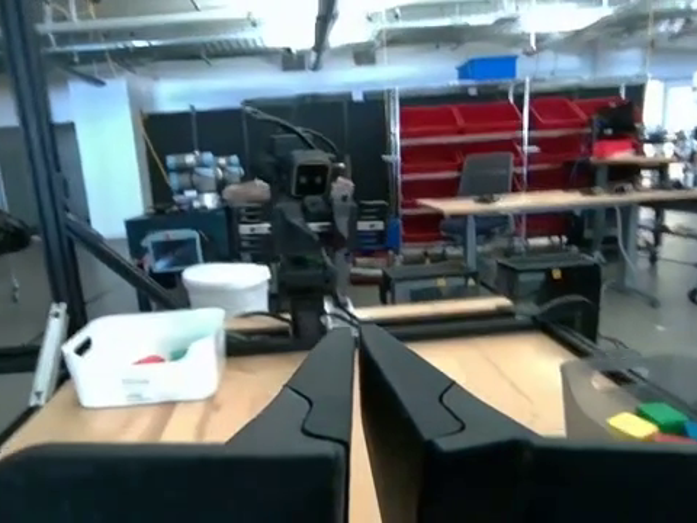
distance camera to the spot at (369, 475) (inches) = 17.2
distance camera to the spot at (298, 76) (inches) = 179.3
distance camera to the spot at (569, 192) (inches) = 150.9
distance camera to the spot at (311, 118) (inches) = 174.5
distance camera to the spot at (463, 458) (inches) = 2.0
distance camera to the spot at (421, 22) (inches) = 172.5
